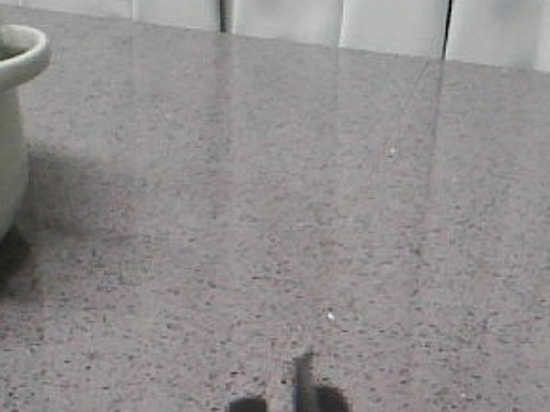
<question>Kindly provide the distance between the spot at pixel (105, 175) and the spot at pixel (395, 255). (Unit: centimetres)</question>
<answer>Roughly 19.1 centimetres in a straight line.</answer>
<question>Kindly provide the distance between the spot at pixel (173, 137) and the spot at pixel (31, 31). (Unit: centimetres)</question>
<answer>Roughly 21.9 centimetres in a straight line.</answer>
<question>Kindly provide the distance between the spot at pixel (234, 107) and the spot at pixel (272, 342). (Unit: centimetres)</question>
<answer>Roughly 29.3 centimetres in a straight line.</answer>
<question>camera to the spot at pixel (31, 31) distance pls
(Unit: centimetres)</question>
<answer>It's roughly 42.0 centimetres from the lens.</answer>
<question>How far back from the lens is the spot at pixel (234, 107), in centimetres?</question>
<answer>I'd estimate 68.5 centimetres.</answer>
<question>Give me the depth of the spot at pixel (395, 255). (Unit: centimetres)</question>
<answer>Estimated at 50.1 centimetres.</answer>
